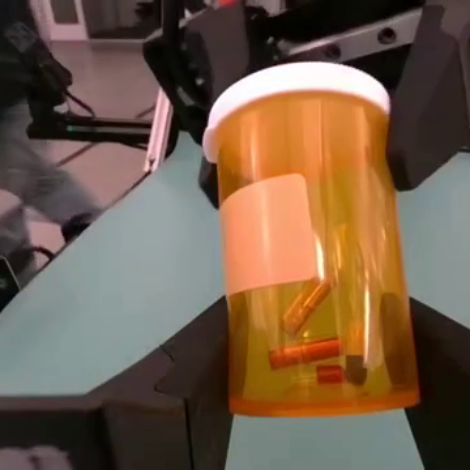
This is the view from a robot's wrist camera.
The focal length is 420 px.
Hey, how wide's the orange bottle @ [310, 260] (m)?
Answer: The width of the orange bottle @ [310, 260] is 0.036 meters.
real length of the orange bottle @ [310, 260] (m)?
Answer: The overall length of the orange bottle @ [310, 260] works out to 0.067 meters.
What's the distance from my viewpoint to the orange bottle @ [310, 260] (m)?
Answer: From the lens, the orange bottle @ [310, 260] is about 0.079 meters away.
